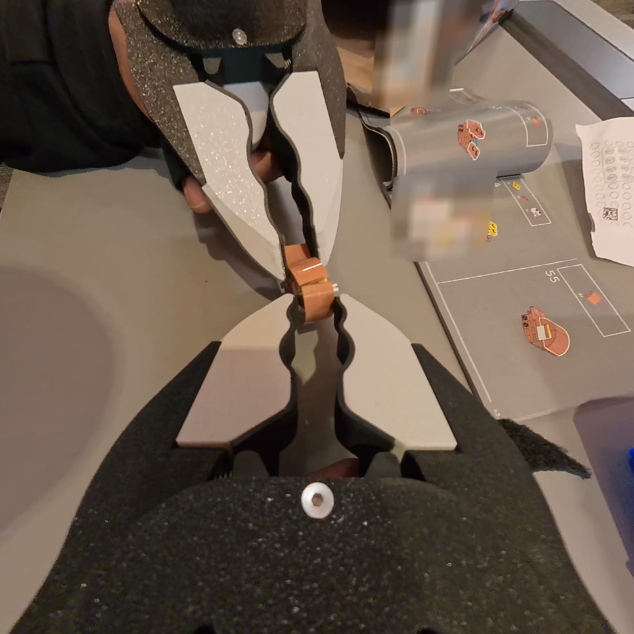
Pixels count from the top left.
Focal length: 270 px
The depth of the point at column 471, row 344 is seven inches.
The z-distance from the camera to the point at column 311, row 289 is five inches.
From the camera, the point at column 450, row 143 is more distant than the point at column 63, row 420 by two inches.
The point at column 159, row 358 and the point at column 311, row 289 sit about four inches from each other.
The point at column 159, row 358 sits six inches from the camera.
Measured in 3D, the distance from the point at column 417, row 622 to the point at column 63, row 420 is seven inches.
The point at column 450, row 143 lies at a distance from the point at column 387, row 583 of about ten inches.
